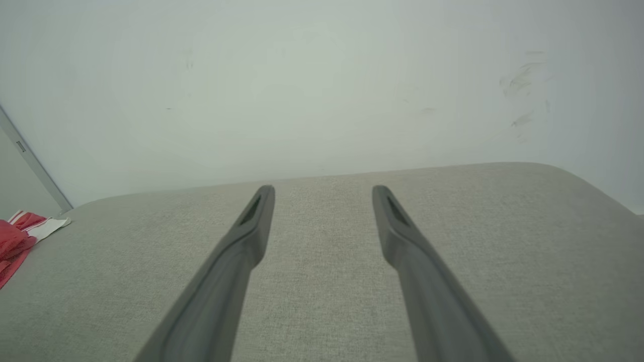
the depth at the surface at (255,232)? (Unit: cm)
8.3 cm
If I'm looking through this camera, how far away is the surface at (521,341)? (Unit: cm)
18.8 cm
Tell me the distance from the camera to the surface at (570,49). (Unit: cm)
47.1 cm
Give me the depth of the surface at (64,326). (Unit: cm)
26.5 cm
